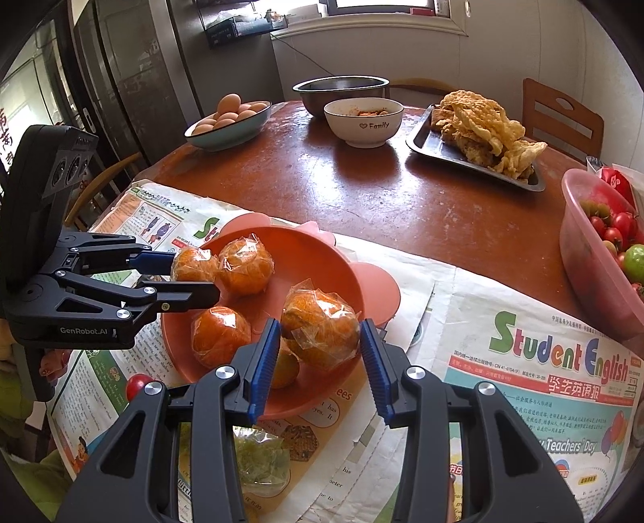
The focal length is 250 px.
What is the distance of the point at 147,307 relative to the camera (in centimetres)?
10.7

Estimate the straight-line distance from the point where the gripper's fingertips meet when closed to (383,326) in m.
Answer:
0.05

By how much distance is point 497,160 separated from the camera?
0.24 metres

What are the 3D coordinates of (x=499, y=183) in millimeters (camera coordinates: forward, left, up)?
(244, -232, 106)

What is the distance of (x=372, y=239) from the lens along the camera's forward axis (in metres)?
0.21

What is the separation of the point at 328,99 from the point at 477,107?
9.58 inches

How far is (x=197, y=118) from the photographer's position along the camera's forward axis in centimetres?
69.8

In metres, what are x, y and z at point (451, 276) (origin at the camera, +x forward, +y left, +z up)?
(0.170, -0.102, -0.008)

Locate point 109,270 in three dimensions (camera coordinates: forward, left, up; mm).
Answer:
(141, 163, -4)

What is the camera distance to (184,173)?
371 mm

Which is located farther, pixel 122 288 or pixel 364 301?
pixel 364 301

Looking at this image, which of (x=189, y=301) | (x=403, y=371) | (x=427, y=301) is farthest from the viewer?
(x=427, y=301)

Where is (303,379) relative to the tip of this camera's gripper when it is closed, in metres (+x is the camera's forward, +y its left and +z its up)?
(0.004, 0.010, -0.030)

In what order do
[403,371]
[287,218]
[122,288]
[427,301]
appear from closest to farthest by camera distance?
[403,371] < [122,288] < [427,301] < [287,218]

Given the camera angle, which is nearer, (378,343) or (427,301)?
(378,343)

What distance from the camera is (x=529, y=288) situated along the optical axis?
15.3cm

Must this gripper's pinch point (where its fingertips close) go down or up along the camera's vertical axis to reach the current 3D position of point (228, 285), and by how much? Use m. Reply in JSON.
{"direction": "up", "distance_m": 0.023}

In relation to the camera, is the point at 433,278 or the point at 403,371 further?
the point at 433,278

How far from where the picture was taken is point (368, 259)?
0.640 feet

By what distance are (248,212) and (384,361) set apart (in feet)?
0.71

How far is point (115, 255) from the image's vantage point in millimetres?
140

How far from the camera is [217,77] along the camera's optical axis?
68.5cm

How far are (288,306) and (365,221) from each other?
0.449 feet

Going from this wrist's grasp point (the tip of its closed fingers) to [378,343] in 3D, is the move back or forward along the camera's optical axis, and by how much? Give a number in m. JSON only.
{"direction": "back", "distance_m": 0.032}

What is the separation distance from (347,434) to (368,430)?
0.49 inches

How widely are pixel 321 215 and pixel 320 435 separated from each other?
190mm

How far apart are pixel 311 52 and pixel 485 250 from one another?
47.92 inches
